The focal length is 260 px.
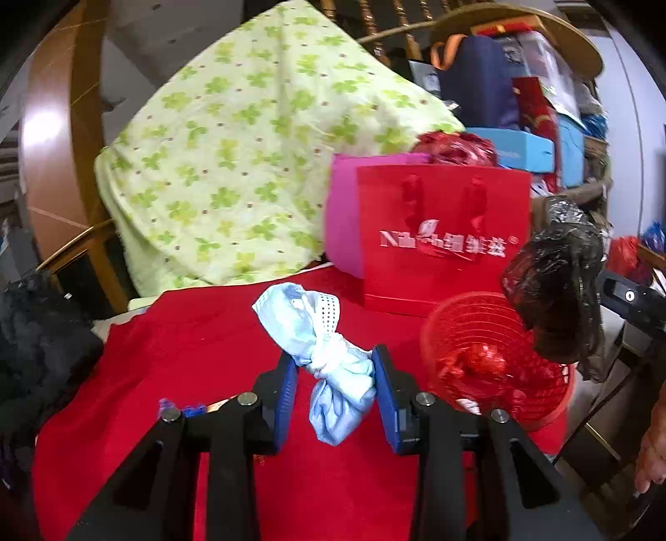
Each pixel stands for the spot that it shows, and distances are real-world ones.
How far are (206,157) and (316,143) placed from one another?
49.5 cm

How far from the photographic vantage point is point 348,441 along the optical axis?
0.338m

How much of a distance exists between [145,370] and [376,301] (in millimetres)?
660

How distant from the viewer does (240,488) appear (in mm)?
42

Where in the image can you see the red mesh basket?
(503, 350)

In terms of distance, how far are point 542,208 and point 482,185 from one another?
1.321 feet

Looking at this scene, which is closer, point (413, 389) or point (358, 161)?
point (413, 389)

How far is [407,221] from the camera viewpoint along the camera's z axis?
0.476 metres

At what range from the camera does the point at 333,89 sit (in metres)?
0.692

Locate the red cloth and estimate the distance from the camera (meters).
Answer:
(208, 333), 0.654 meters

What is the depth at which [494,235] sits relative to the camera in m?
0.413

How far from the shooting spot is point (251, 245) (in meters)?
0.995

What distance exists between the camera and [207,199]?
0.953 metres

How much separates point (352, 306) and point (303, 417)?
1.063ft

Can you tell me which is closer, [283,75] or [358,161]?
[358,161]

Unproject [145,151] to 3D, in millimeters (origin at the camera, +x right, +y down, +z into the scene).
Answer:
(-833, -597, 787)

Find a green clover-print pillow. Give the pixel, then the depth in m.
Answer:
(250,146), 0.945 m

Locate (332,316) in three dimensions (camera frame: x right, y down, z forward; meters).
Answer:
(0.000, 0.014, 0.117)

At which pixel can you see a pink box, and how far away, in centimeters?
(346, 217), 71.2 centimeters

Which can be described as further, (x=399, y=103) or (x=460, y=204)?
(x=399, y=103)

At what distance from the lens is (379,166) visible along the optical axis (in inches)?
17.92

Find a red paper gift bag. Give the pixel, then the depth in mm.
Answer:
(446, 233), 458 mm

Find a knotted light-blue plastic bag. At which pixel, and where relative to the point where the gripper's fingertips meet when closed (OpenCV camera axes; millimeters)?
[329, 362], offset (-1, -3, -26)
